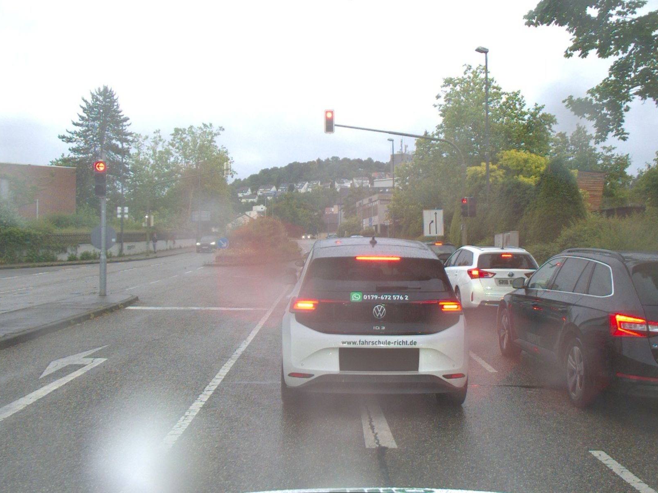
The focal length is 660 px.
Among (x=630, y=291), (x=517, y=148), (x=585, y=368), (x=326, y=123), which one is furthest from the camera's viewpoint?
(x=517, y=148)

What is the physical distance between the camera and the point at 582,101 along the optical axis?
15.5 meters

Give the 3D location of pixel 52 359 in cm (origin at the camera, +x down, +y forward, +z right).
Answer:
(137, 853, -351)

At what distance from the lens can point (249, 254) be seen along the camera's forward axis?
36.3 m

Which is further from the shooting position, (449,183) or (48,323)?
(449,183)

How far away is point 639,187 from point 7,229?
117ft

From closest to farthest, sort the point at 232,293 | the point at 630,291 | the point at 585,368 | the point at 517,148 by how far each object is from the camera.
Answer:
1. the point at 630,291
2. the point at 585,368
3. the point at 232,293
4. the point at 517,148

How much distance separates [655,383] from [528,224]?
880 inches

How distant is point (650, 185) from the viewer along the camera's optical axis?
23.4 metres

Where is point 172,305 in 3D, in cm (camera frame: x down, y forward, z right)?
(130, 1536, -360)

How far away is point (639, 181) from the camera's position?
24.7 meters

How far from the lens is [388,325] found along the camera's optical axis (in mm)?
5770

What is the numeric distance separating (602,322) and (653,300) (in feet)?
1.54

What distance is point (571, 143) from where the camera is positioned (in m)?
76.4

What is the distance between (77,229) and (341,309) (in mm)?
50565

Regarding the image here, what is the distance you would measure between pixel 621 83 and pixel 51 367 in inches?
525

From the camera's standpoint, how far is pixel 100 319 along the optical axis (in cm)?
1284

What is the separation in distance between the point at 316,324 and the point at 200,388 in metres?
1.88

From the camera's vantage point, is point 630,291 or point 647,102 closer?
point 630,291

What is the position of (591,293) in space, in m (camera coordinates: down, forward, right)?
(0.44, 6.48, 2.59)

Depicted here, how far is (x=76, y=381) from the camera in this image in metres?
7.31

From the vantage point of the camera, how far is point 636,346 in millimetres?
5602

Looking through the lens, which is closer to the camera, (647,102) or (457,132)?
(647,102)
